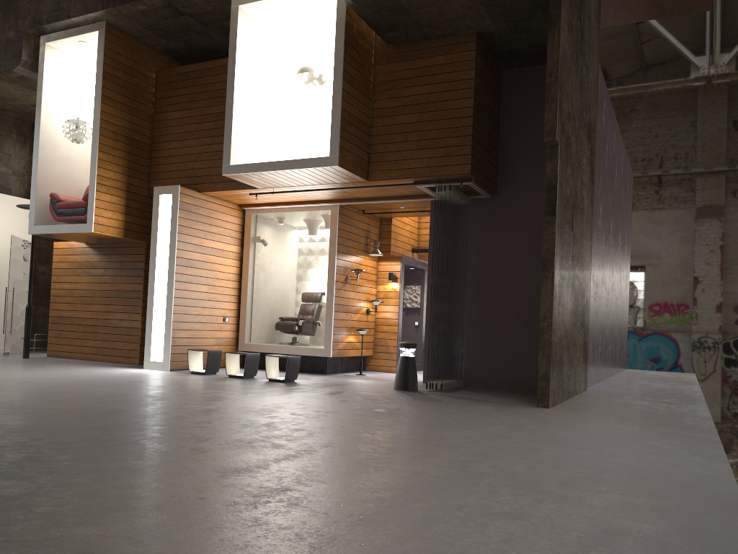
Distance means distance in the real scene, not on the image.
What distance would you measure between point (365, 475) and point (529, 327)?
6.59m

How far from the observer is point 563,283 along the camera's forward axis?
27.4 ft

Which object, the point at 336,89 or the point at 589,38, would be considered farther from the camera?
the point at 589,38

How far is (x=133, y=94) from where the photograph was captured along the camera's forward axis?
440 inches

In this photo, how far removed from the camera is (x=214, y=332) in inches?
452

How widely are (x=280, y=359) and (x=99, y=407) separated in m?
5.89

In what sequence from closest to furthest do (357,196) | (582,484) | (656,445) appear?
(582,484), (656,445), (357,196)

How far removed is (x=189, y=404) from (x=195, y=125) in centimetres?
631

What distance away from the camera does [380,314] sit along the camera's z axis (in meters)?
12.7

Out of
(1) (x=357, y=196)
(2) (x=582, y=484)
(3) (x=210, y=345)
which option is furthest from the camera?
(3) (x=210, y=345)

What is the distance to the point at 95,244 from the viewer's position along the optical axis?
12.1m

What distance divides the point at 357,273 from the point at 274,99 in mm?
3267

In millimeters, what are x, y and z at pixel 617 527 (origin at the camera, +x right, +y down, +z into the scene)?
(1149, 1011, 2953)

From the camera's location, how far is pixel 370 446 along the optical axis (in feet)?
15.3

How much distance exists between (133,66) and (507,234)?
279 inches

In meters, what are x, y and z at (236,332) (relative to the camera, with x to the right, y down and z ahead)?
(-2.51, 0.45, 12.05)

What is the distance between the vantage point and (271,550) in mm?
2443

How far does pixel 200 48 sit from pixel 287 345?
5587 mm

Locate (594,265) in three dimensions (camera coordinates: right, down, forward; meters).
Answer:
(4.10, -0.78, 11.58)

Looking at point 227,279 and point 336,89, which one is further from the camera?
point 227,279

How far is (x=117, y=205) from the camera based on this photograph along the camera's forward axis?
10.9 metres

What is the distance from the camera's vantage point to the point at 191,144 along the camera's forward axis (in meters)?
11.2

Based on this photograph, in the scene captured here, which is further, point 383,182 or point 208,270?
point 208,270
